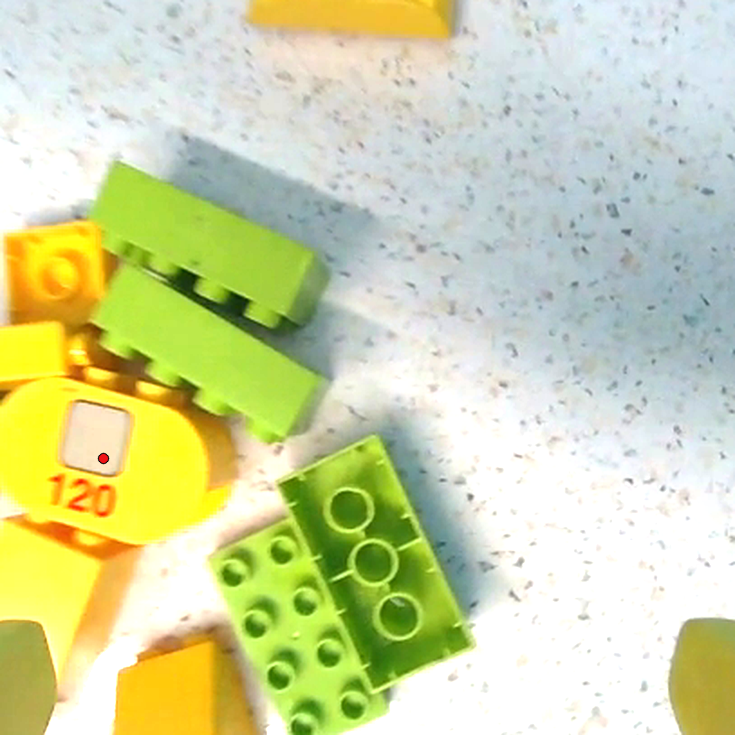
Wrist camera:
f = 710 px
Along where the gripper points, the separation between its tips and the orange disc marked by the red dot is 9 centimetres.
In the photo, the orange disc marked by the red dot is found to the left of the gripper.
